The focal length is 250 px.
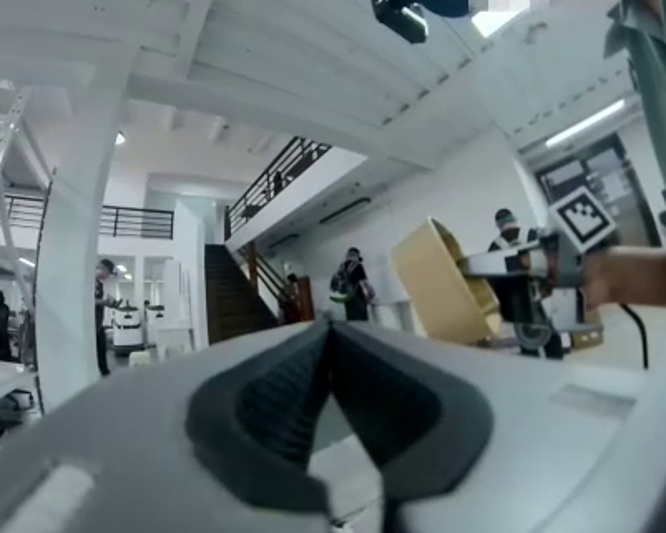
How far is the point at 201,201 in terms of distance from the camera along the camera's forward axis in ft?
24.070

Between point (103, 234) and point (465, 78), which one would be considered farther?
point (103, 234)

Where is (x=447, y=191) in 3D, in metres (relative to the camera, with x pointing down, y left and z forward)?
(-0.976, -1.609, 3.218)

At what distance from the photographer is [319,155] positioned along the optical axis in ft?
12.401

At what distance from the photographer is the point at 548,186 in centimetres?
383.2

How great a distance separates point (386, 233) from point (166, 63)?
3.679 metres

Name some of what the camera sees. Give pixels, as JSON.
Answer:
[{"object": "container", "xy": [440, 284]}]

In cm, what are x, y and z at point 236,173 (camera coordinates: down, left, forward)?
(-288.3, 309.6, 722.7)

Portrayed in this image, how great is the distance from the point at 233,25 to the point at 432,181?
123.99 inches

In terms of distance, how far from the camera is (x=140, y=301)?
497.8 cm

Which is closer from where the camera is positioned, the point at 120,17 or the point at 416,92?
the point at 120,17

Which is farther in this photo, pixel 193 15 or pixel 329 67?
pixel 329 67

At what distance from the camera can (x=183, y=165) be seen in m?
6.184

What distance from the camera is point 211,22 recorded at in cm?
92.4

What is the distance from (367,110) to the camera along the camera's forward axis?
2.065 meters

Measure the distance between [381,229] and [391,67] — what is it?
9.151 ft

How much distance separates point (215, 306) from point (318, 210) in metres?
2.589

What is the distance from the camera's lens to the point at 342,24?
1106 millimetres
